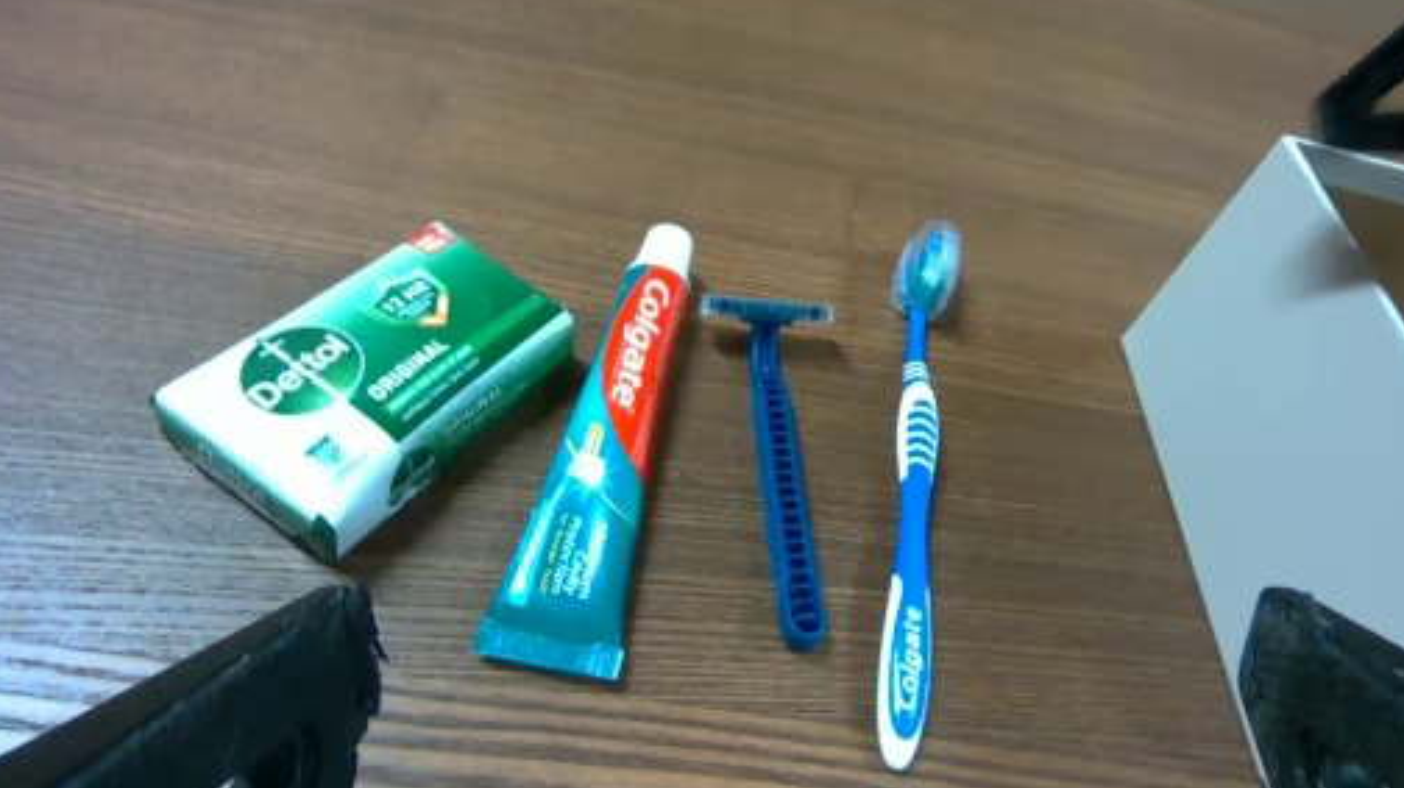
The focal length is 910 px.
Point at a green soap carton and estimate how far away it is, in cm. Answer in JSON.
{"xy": [327, 416], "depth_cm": 21.4}
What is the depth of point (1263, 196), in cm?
28.7
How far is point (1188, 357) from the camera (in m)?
0.314
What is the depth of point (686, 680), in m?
0.224
